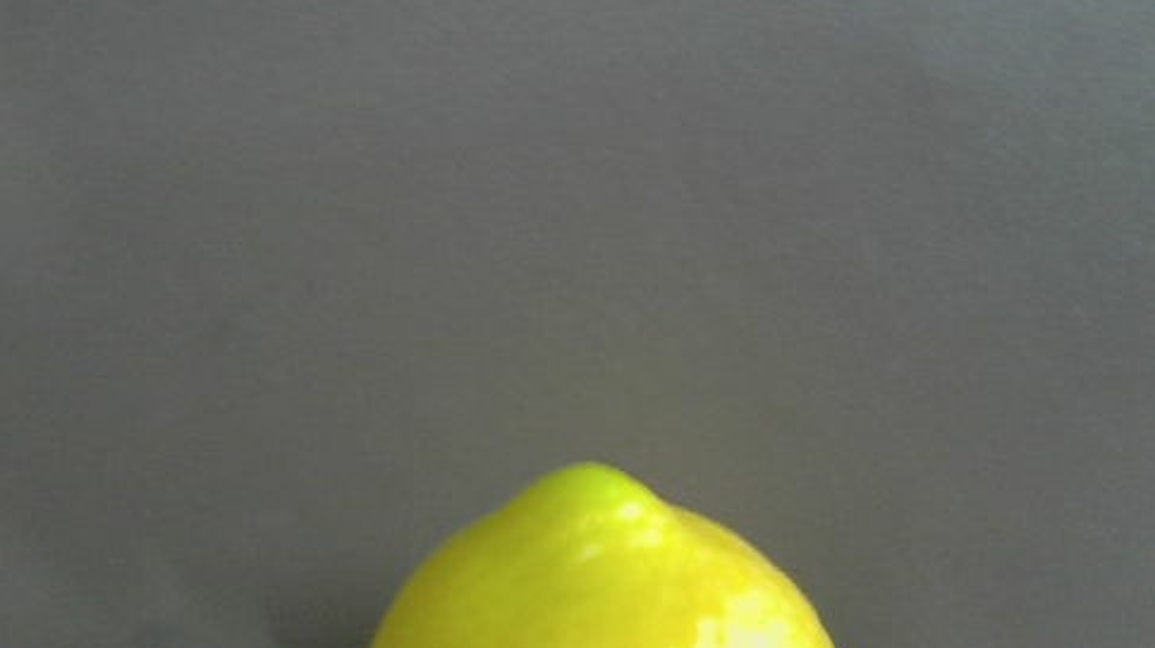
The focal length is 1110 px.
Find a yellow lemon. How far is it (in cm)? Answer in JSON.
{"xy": [589, 613], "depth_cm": 12.1}
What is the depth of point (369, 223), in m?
0.176
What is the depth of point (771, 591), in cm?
12.8
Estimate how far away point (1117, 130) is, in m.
0.173
